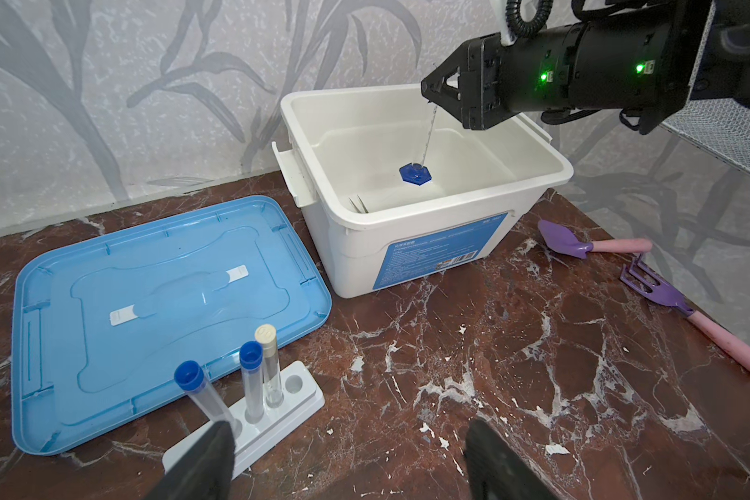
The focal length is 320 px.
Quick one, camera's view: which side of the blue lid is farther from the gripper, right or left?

Left.

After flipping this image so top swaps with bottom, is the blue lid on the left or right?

Left.

